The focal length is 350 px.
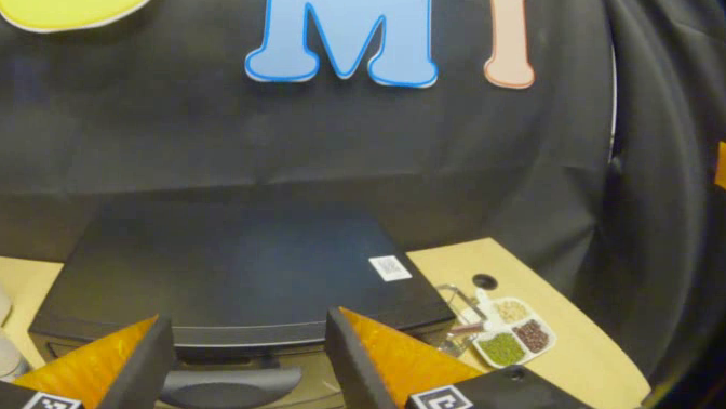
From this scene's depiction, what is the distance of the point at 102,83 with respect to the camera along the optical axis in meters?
0.353

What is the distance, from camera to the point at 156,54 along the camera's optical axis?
0.375 meters

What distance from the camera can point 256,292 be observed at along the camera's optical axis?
0.268m

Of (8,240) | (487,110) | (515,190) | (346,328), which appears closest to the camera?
(346,328)

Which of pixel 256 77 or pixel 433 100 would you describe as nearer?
pixel 256 77

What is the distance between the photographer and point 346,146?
23.00 inches

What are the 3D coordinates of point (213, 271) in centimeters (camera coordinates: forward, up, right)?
(28.2, -7.0, -12.9)

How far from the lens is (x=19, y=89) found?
285 mm

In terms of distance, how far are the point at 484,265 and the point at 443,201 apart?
0.618 feet

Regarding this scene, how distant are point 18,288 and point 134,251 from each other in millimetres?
358

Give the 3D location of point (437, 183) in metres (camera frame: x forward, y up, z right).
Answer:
(0.728, 0.046, 0.160)

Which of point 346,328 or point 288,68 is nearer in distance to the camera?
point 346,328

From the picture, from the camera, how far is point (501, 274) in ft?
2.315

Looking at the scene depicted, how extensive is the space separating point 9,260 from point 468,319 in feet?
2.753

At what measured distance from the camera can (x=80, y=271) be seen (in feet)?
0.748

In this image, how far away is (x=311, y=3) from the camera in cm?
44.1

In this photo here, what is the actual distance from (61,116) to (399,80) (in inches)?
22.12

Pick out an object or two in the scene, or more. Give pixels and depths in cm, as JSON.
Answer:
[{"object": "oven", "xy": [240, 272], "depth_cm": 28.9}]
